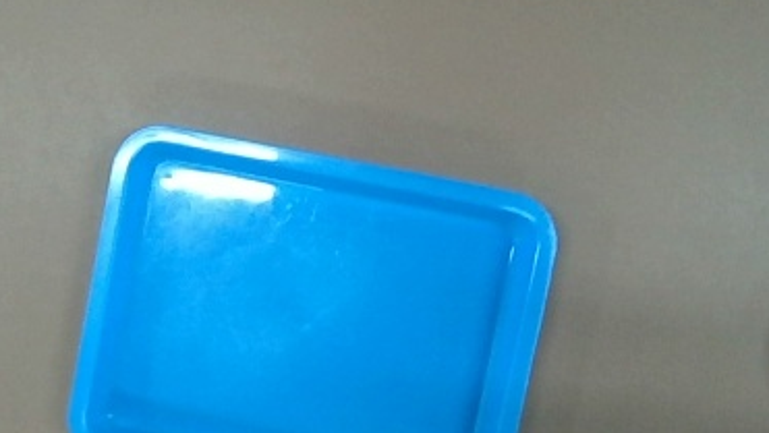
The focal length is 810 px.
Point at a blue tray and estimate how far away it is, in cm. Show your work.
Location: (309, 332)
Opposite edges: (92, 284), (528, 377)
Size in the image = √((528 − 92)² + (377 − 284)²) = 446 px
Real size ≈ 33.3 cm
Distance from the camera = focal length × real size ÷ size in the image = 810 × 33.3 ÷ 446 = 60.5 cm
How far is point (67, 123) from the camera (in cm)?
63.6
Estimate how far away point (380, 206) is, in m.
0.62
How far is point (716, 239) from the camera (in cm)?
60.4
